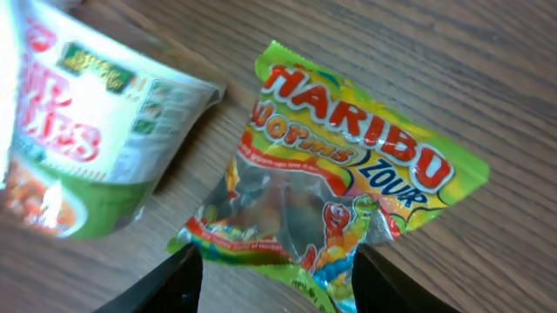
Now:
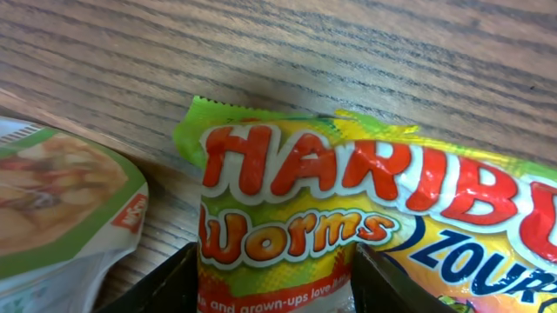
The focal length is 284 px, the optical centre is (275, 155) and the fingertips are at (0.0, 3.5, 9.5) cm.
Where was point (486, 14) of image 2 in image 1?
[439, 21]
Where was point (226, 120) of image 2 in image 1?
[286, 61]
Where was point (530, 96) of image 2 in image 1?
[457, 75]
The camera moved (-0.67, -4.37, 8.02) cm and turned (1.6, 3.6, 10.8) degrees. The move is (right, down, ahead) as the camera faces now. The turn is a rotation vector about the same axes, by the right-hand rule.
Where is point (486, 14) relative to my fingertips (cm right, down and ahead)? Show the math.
Match in image 1: (439, 21)
Lens distortion: small
Corrected for the turn = (439, 21) rotated by (-1.6, -3.6, -10.8) degrees = (388, 9)
Parallax in x = 388 − 486 = -98 px
Pixels from centre = 388 − 275 = 113 px
Depth = (focal length × move right − pixels from centre × move ahead) / parallax = (284 × (-0.67) − 113 × 8.02) / (-98) = (-190.28 − 906.26) / (-98) = -1096.54 / (-98) = 11.2 cm
Right of the camera ≈ 8.5 cm
Down from the camera ≈ -5.7 cm
From the fingertips = (right, down, depth) − fingertips = (8.5, -5.7, 11.2) − (0.0, 3.5, 9.5) = (8.5, -9.2, 1.7) cm
Between the fingers? no
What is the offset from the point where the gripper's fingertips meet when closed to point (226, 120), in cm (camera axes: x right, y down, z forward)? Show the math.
Match in image 1: (286, 61)
Lens distortion: small
Corrected for the turn = (286, 61) rotated by (-1.6, -3.6, -10.8) degrees = (251, 71)
Parallax in y = 71 − 120 = -49 px
Pixels from centre = 71 − 155 = -84 px
Depth = (focal length × move down − pixels from centre × move ahead) / parallax = (284 × (-4.37) − (-84) × 8.02) / (-49) = (-1241.08 − (-673.68)) / (-49) = -567.4 / (-49) = 11.6 cm
Right of the camera = (x − centre x) × depth / focal length = (226 − 275) × 11.6 / 284 = -2.0 cm
Down from the camera = (y − centre y) × depth / focal length = (120 − 155) × 11.6 / 284 = -1.4 cm
From the fingertips = (right, down, depth) − fingertips = (-2.0, -1.4, 11.6) − (0.0, 3.5, 9.5) = (-2.0, -4.9, 2.1) cm
Between the fingers? no
